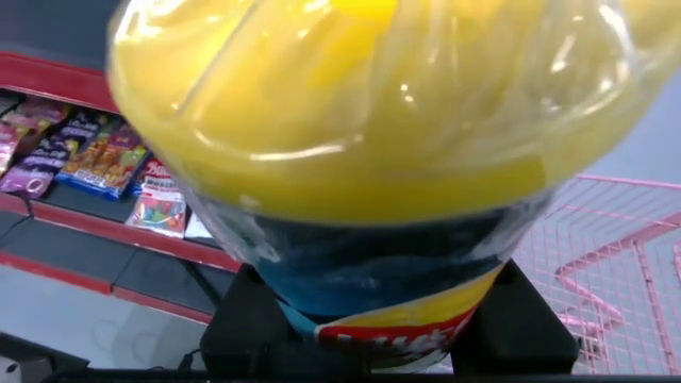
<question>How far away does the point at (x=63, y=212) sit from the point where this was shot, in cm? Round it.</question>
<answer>Around 74 cm.</answer>
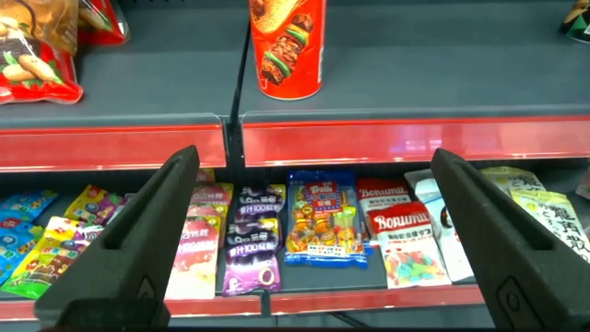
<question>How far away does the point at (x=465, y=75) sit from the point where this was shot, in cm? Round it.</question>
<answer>Around 32 cm.</answer>
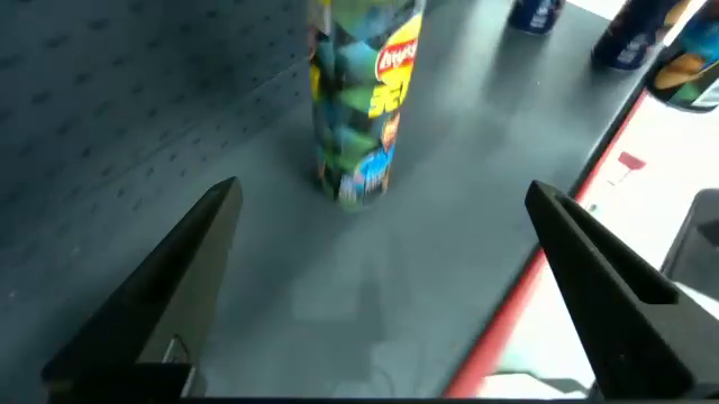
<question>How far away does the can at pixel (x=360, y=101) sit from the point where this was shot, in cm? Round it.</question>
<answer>Around 24 cm.</answer>
